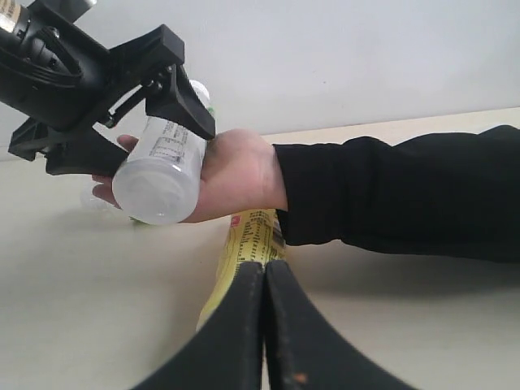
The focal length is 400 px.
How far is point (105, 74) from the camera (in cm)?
24.8
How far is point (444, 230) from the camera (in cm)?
29.6
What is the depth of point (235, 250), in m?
0.342
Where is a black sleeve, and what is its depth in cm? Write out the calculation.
Pixel: (434, 194)
Edge pixels: (397, 145), (397, 253)
Span in the image = 253 - 145 = 108 px
Actual span ≈ 8.2 cm
Distance = focal length · actual span / span in the image = 400 · 8.2 / 108 = 30.4 cm
